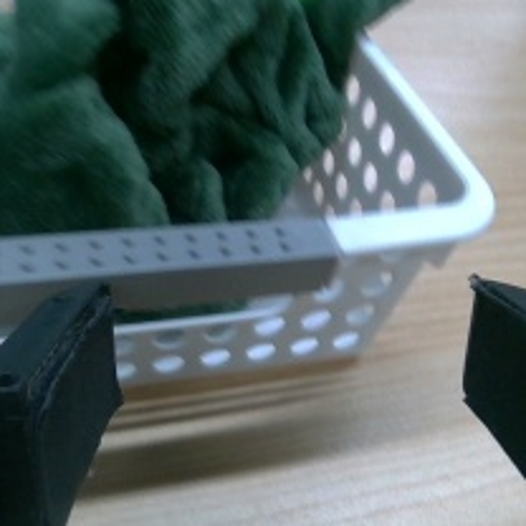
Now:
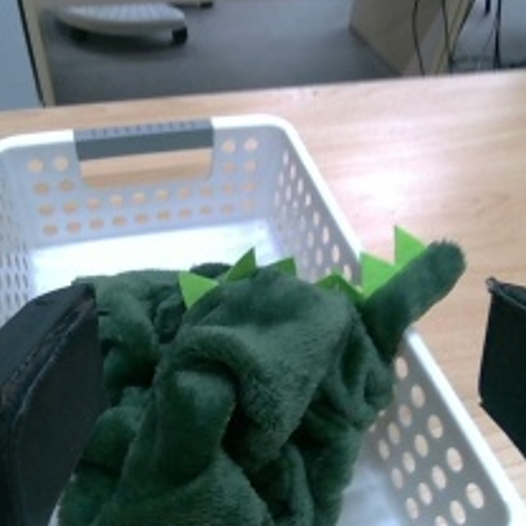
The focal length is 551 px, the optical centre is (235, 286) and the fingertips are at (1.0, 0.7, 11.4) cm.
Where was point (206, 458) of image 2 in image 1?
[68, 67]
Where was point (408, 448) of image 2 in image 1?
[350, 184]
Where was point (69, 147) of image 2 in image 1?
out of view
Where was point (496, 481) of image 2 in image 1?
[456, 163]
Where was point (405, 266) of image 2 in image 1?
out of view
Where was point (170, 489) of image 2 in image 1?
[17, 95]
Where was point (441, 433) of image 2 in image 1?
[392, 144]
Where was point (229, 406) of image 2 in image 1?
[109, 21]
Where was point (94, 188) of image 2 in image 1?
out of view
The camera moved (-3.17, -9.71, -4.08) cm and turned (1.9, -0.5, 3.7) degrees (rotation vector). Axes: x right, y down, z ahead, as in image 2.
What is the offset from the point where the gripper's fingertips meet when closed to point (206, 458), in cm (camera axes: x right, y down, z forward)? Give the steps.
Same point in image 1: (68, 67)
Lens distortion: small
Corrected for the turn = (68, 67) rotated by (-1.9, 0.5, -3.7) degrees = (62, 99)
Shift in y = 99 - 458 = -359 px
Pixels from centre = 99 - 286 = -187 px
Depth = (focal length · move down - pixels from centre · move ahead) / shift = (551 · (-9.71) - (-187) · (-4.08)) / (-359) = (-5350.21 - 762.96) / (-359) = -6113.17 / (-359) = 17.0 cm
Right of the camera = (x - centre x) · depth / focal length = (206 - 235) · 17.0 / 551 = -0.9 cm
Down from the camera = (y - centre y) · depth / focal length = (458 - 286) · 17.0 / 551 = 5.3 cm
Offset = (right, down, depth) - fingertips = (-0.9, 5.3, 17.0) - (1.0, 0.7, 11.4) = (-1.9, 4.6, 5.6) cm
Would closing now pinch that exact spot? no
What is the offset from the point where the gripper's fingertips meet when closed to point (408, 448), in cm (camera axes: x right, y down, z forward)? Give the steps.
Same point in image 1: (350, 184)
Lens distortion: small
Corrected for the turn = (350, 184) rotated by (-1.9, 0.5, -3.7) degrees = (348, 195)
Shift in y = 195 - 448 = -253 px
Pixels from centre = 195 - 286 = -91 px
Depth = (focal length · move down - pixels from centre · move ahead) / shift = (551 · (-9.71) - (-91) · (-4.08)) / (-253) = (-5350.21 - 371.28) / (-253) = -5721.49 / (-253) = 22.6 cm
Right of the camera = (x - centre x) · depth / focal length = (408 - 235) · 22.6 / 551 = 7.1 cm
Down from the camera = (y - centre y) · depth / focal length = (448 - 286) · 22.6 / 551 = 6.6 cm
Offset = (right, down, depth) - fingertips = (7.1, 6.6, 22.6) - (1.0, 0.7, 11.4) = (6.1, 5.9, 11.2) cm
Would closing now pinch that exact spot? no
